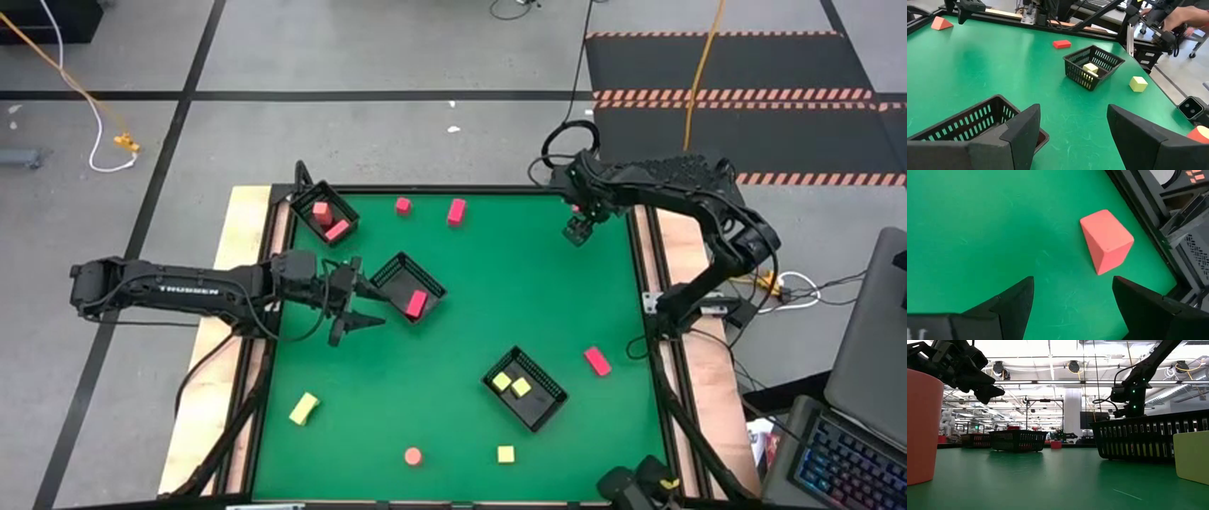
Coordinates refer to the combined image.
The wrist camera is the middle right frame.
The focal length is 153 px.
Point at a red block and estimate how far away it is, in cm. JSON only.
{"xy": [1106, 240], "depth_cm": 12.7}
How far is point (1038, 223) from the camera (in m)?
0.13
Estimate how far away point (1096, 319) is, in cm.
15.9
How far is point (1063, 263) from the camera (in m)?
0.14
